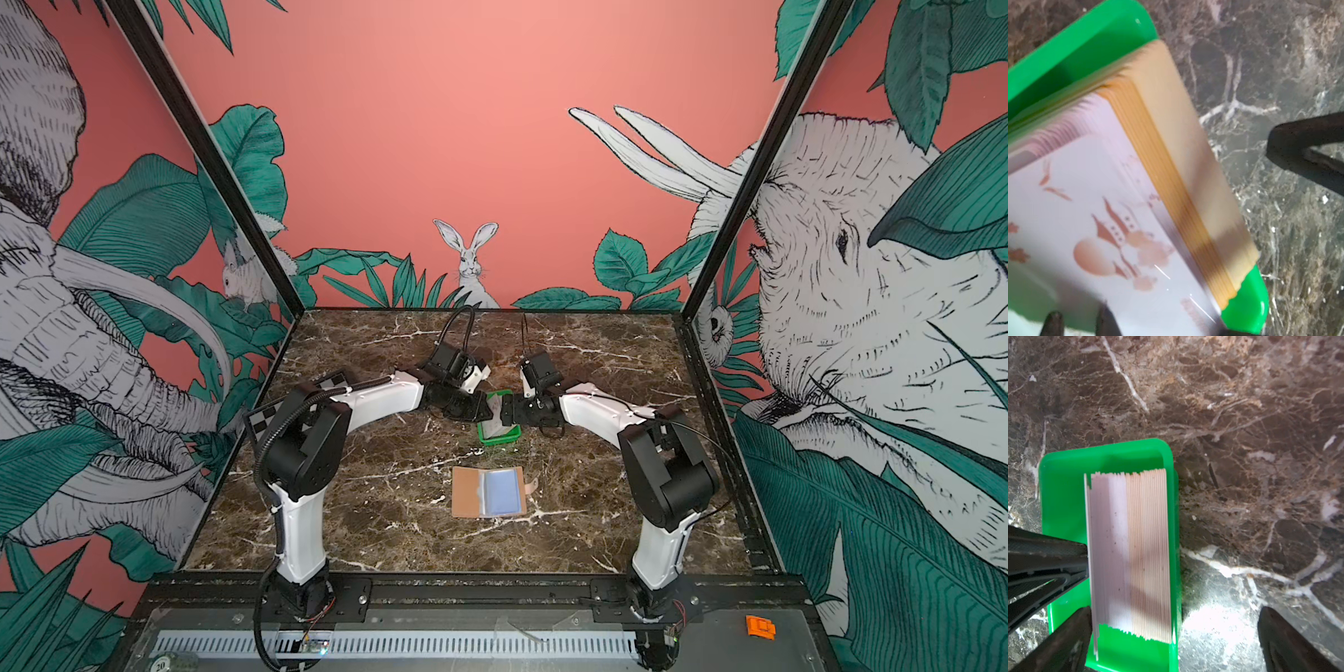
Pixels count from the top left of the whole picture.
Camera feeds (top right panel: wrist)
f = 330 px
> Give an estimate of the distance between the surface at (1025,232) and the surface at (1218,44). A rough figure will do.
14 centimeters
> Does the surface at (1156,104) fall at a range of less than 7.4 centimeters from the camera? Write 1 for yes and 0 for no.
0
> quick q: the surface at (1211,28) farther from cam than the surface at (1069,218)? Write 1 for yes and 0 for no.
1
> the depth at the surface at (1025,232)? A rough figure will do.
8 centimeters
